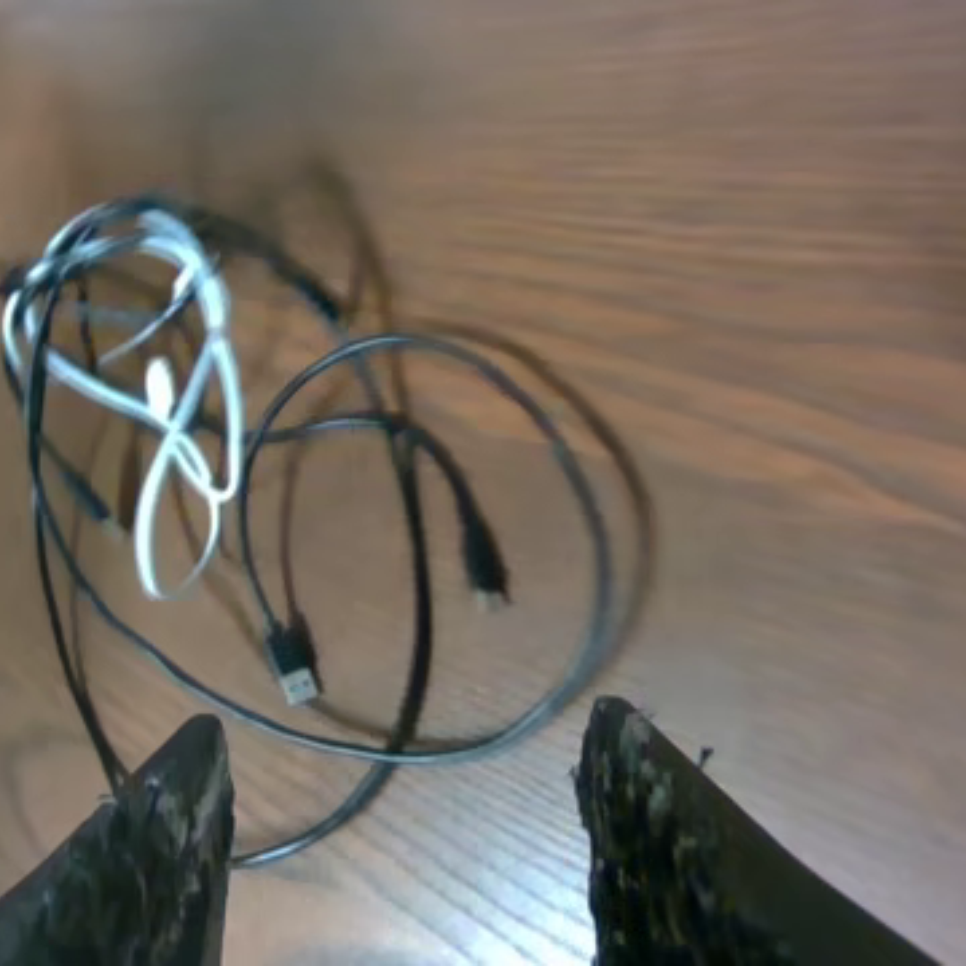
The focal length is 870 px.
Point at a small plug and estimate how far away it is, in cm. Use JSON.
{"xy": [288, 639], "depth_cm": 36.3}
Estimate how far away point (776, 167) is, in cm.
29.9
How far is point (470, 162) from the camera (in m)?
0.373
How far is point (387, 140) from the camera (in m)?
0.403
